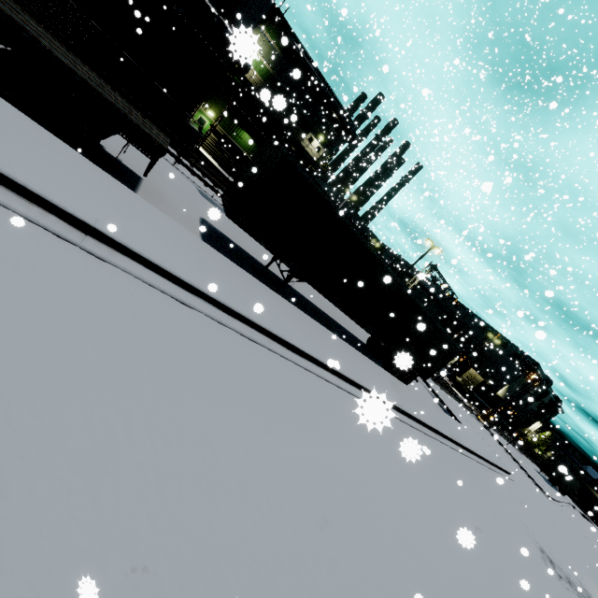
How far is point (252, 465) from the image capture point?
4.08 m

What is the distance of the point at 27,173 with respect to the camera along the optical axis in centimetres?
466

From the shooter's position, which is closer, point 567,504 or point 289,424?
point 289,424

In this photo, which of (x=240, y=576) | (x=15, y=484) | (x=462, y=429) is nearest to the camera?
(x=15, y=484)

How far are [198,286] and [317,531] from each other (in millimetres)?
4621

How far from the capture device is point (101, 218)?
5312mm

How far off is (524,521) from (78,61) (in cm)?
2509

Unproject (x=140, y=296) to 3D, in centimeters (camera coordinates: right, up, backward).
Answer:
(-263, 4, -496)

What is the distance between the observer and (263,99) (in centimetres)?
396

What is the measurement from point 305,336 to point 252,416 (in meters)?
4.42

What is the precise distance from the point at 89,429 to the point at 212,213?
8.54 ft

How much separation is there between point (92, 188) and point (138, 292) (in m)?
2.66

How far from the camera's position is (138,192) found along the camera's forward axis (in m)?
8.99

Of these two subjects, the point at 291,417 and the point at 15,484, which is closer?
the point at 15,484

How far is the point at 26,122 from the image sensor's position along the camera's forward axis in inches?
230

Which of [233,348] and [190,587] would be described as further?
[233,348]

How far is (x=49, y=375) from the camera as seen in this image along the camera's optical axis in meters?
2.95

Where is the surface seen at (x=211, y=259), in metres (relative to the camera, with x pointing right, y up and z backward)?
(-2.33, 1.06, -7.97)

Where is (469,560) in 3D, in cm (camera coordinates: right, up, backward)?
(398, -609, -697)

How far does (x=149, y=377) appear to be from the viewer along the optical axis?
3.84 m

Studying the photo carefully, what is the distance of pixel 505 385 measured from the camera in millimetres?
68125

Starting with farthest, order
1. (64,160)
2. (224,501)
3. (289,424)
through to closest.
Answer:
(64,160) > (289,424) > (224,501)

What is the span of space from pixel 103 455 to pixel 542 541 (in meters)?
20.6
